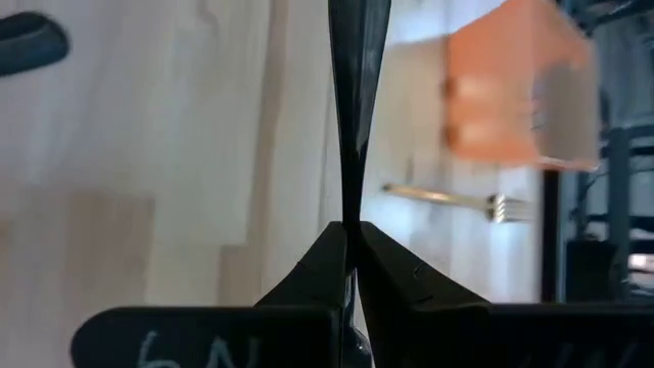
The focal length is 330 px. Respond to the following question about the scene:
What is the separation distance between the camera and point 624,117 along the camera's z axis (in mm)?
3689

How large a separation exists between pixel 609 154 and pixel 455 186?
9.667ft

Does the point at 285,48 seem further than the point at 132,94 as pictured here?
Yes

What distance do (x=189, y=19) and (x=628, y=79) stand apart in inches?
200.31

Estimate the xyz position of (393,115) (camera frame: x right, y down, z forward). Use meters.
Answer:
(0.049, -0.049, 0.243)

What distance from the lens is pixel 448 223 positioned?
28.4 centimetres

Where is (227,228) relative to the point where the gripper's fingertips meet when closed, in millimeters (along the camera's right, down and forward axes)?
(-59, 4, 53)

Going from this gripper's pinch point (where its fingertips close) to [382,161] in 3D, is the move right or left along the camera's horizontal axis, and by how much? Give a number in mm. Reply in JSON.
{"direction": "right", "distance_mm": 29}

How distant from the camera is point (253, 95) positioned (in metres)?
0.173

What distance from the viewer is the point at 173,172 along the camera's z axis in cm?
14.7

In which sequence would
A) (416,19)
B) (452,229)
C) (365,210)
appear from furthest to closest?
(452,229)
(416,19)
(365,210)

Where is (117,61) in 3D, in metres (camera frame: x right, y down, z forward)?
(-0.086, -0.049, 0.135)

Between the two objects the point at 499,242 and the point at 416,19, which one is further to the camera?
the point at 499,242

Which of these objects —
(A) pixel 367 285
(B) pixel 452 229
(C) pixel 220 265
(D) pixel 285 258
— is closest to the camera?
(A) pixel 367 285

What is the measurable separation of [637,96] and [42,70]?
5.224 metres

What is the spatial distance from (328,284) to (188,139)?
11.5 centimetres

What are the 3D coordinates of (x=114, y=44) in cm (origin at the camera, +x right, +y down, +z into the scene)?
(-8.7, -5.6, 13.4)

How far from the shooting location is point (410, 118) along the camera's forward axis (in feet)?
0.835

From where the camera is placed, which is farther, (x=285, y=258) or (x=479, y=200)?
(x=479, y=200)

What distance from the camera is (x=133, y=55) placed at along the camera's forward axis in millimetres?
138

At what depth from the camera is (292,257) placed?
7.32 inches

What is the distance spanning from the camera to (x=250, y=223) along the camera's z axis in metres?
0.170

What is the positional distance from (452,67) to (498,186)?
13.9 centimetres

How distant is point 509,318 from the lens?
0.035 m

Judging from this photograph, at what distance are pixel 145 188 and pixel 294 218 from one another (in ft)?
0.254

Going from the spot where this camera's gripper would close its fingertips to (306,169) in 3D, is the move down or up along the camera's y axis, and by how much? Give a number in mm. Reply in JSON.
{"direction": "up", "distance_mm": 26}

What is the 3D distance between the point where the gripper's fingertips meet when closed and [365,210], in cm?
11.4
